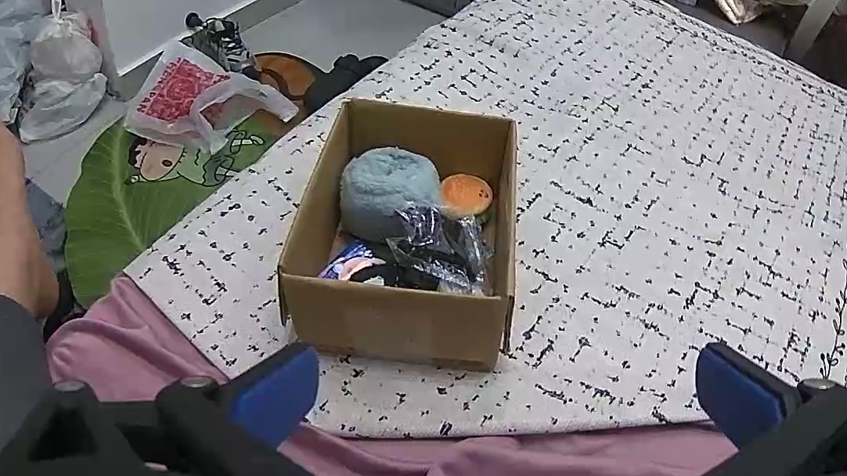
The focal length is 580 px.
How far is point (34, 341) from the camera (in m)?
0.357
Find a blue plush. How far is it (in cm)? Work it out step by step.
Pixel: (386, 188)
Edge pixels: (339, 197), (440, 192)
Span in the image = √((440 - 339)² + (197 - 192)²) = 101 px
True span ≈ 8.2 cm
Distance from the camera = focal length × true span / span in the image = 580 × 8.2 / 101 = 47.1 cm
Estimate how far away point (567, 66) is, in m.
0.743
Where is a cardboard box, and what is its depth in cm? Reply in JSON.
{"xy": [394, 321], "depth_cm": 37.5}
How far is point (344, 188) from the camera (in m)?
0.464
